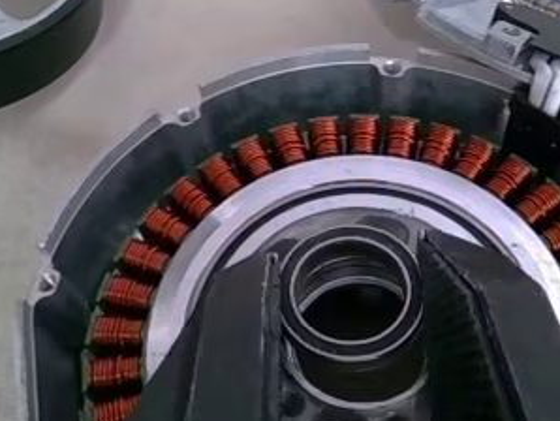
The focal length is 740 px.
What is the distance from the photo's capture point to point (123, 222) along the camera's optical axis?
0.118m

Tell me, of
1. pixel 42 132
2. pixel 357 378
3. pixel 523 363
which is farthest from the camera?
pixel 42 132

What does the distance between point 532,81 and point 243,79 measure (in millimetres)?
46

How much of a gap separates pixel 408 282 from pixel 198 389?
0.143ft

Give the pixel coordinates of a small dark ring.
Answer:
[354, 322]

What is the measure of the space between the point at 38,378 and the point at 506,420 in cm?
6.2

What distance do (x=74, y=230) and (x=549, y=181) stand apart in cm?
7.4

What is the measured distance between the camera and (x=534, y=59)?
11.7cm

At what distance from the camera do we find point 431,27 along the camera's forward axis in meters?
0.123

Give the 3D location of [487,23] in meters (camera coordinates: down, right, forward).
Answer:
(-0.031, 0.035, 0.124)

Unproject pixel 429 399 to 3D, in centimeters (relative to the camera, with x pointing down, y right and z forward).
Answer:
(2.4, 1.9, 9.4)

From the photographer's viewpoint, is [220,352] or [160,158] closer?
[220,352]

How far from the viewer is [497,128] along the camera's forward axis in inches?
4.88

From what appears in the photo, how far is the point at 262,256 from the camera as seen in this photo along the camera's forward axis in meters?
0.092

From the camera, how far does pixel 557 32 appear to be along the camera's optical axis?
121 mm

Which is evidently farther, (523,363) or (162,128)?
(162,128)

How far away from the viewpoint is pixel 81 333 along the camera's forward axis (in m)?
0.109

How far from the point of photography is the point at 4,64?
0.141m
